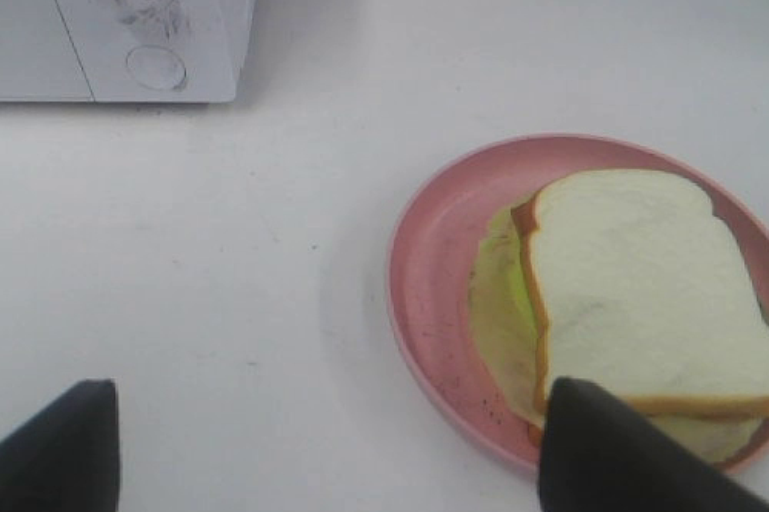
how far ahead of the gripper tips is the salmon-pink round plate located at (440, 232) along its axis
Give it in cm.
~31.1cm

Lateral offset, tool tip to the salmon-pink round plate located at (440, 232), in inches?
2.7in right

